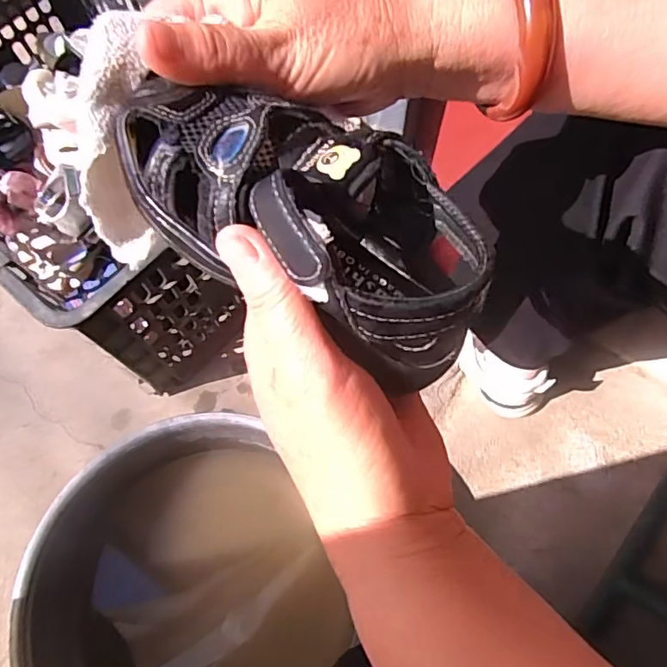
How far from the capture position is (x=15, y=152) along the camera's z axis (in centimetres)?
68.8

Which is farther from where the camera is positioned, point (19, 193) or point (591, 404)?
point (591, 404)

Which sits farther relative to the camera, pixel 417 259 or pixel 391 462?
pixel 417 259

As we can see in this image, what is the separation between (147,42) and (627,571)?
0.70m

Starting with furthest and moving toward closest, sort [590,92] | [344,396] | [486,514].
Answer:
1. [486,514]
2. [590,92]
3. [344,396]

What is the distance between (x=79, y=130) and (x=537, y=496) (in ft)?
2.29

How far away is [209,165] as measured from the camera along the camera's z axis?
7.20 inches

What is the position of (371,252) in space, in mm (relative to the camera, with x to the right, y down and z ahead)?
(15, -32, 218)

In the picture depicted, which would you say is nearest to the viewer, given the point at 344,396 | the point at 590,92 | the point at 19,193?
the point at 344,396

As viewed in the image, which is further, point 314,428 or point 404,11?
point 404,11

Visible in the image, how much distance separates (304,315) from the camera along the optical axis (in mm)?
176

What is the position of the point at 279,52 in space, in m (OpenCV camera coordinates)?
(-0.021, -0.109, 0.214)

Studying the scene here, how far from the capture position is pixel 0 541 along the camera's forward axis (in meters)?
0.69

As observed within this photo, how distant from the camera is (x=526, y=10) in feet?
0.74

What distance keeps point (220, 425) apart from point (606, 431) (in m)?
0.49

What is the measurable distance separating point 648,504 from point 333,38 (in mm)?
665

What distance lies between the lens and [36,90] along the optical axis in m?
0.61

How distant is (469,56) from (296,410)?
168 mm

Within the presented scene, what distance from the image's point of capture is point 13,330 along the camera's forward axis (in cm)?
77.3

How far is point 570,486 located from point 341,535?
23.88 inches

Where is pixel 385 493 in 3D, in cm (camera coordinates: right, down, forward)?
(1.6, 5.0, 17.2)

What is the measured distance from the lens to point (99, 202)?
215mm

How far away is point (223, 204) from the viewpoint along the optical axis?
181mm
